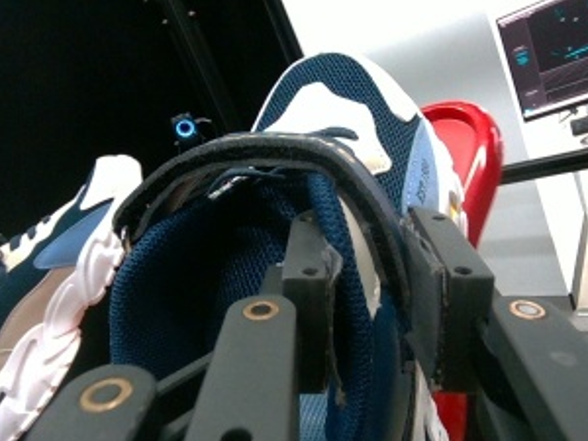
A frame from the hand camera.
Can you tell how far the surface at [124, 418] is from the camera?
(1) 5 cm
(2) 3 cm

1

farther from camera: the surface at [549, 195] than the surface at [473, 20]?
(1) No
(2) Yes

2

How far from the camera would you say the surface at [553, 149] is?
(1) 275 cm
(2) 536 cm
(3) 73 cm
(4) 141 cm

4

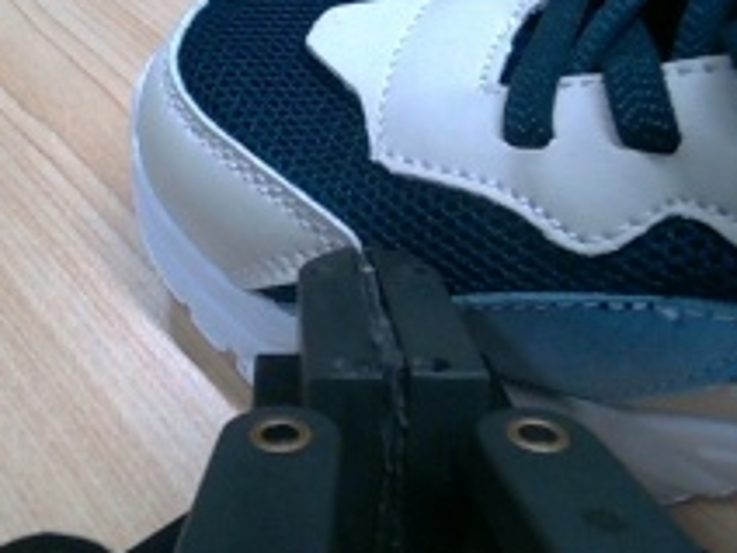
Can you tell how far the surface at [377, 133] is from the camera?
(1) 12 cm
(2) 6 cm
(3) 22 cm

1

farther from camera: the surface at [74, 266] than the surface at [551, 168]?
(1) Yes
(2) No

1

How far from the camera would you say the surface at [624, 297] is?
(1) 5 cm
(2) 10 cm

2

